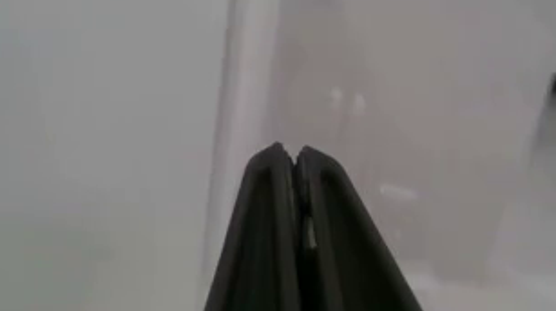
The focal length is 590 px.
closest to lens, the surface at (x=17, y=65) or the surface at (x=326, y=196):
surface at (x=326, y=196)
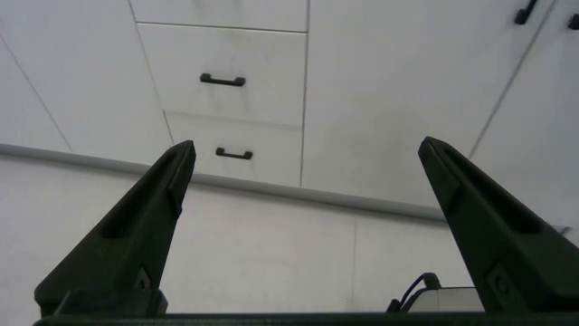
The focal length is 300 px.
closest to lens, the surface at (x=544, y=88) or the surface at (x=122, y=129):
surface at (x=544, y=88)
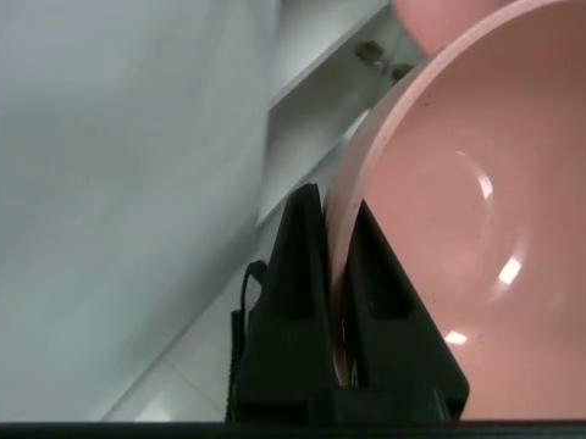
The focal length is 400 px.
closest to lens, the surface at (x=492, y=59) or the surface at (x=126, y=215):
surface at (x=492, y=59)
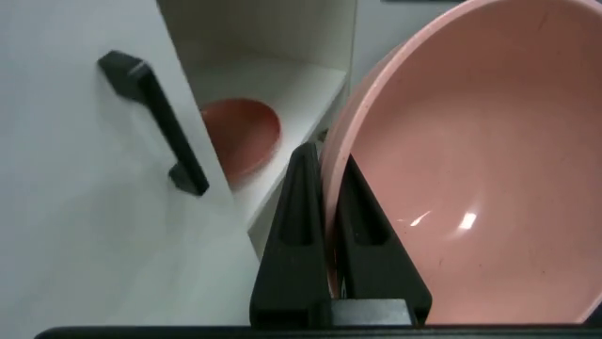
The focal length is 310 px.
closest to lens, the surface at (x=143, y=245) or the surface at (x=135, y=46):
surface at (x=135, y=46)
